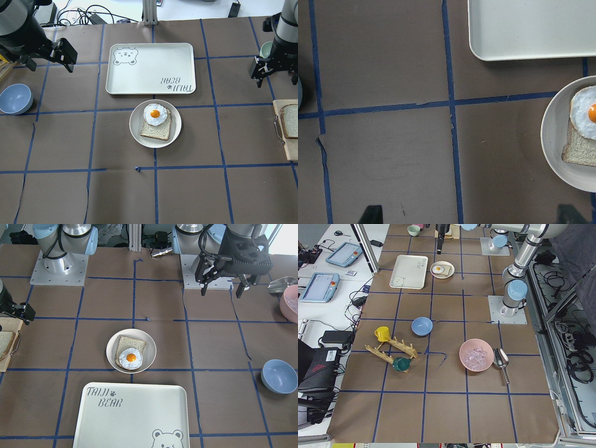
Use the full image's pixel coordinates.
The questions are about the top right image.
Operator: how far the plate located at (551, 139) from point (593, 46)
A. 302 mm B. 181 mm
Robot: B
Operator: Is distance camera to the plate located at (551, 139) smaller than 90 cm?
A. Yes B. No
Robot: A
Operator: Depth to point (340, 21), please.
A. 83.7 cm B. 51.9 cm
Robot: B
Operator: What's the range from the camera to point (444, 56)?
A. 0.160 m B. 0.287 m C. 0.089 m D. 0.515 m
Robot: D
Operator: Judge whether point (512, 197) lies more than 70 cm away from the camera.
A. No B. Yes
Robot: A
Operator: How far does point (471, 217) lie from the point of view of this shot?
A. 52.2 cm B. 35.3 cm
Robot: A
